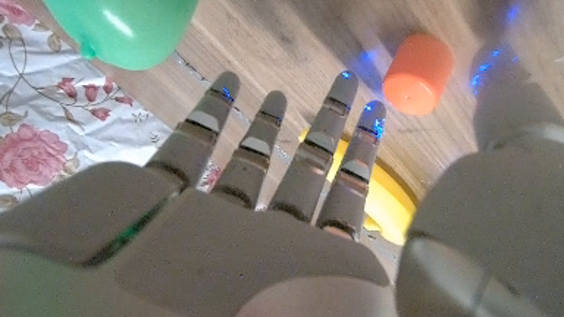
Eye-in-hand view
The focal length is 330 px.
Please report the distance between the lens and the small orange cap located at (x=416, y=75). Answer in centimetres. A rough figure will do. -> 13 centimetres
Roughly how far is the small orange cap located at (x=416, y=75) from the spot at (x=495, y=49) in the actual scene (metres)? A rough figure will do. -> 0.03 metres
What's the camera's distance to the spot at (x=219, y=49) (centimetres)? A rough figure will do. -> 26 centimetres
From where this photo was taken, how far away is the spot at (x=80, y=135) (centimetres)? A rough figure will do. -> 51 centimetres
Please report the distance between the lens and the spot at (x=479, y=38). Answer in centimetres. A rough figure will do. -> 13 centimetres
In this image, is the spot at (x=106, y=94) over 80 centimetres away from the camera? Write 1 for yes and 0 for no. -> 0
